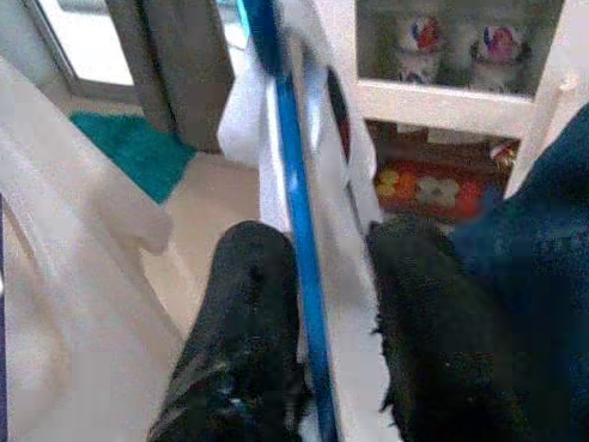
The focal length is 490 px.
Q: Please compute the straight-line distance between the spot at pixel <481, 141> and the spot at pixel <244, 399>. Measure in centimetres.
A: roughly 85 centimetres
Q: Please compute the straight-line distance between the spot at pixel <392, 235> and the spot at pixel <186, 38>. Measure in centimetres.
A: roughly 109 centimetres
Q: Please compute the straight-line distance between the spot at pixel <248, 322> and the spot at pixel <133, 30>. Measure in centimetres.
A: roughly 116 centimetres
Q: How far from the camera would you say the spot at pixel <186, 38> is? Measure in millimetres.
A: It's about 1063 millimetres away.
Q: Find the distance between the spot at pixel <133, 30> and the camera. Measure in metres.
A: The spot at pixel <133, 30> sits about 1.08 metres away.
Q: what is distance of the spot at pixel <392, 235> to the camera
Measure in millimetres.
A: Looks like 81 millimetres.
